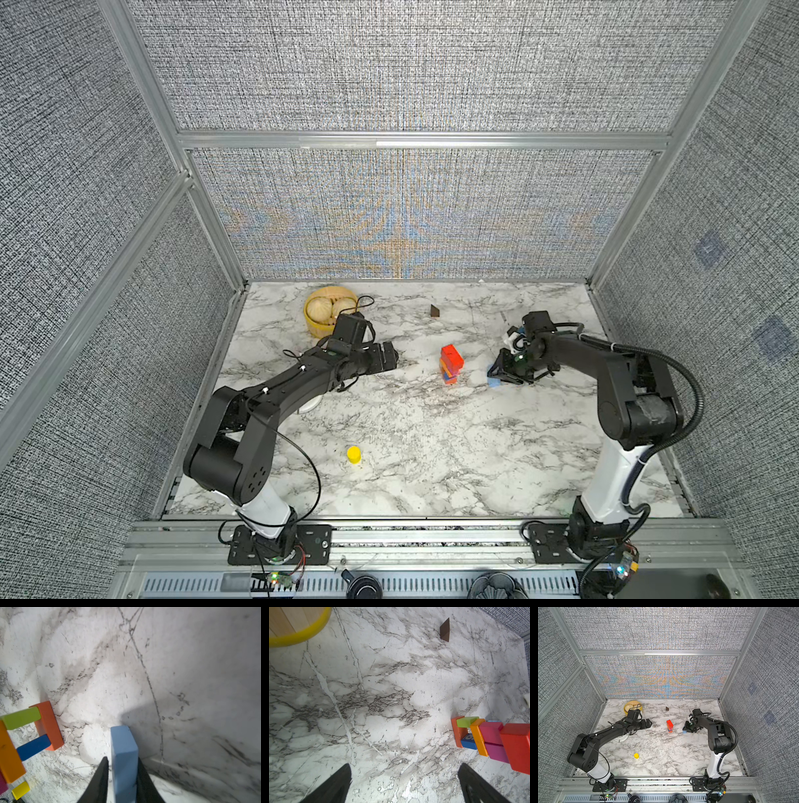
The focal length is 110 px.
In a straight line, how far is the light blue block at (x=122, y=740) from the fingertips? (in centimeters) -> around 3.0 cm
